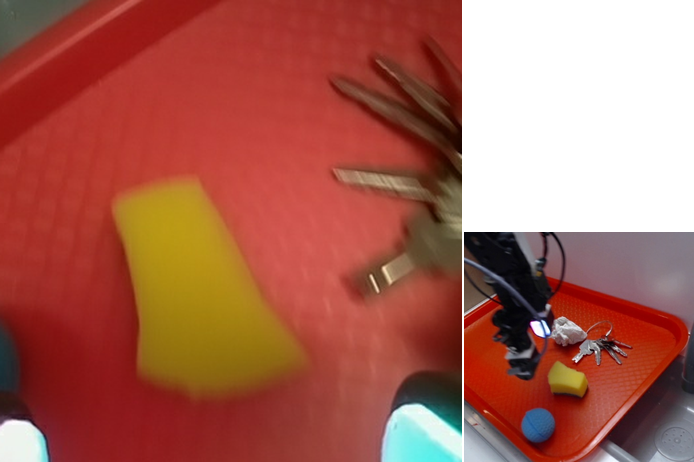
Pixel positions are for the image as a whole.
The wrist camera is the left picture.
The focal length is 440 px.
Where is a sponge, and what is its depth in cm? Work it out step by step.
Pixel: (196, 283)
Endpoints: (119, 196), (238, 390)
Apparent size = sqrt((238 - 119)**2 + (390 - 196)**2) = 228 px
Actual size ~ 5.7 cm
Distance from the camera = focal length * actual size / apparent size = 440 * 5.7 / 228 = 11.0 cm
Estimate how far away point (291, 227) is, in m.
0.138
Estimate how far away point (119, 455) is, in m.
0.131
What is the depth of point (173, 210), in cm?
11.2
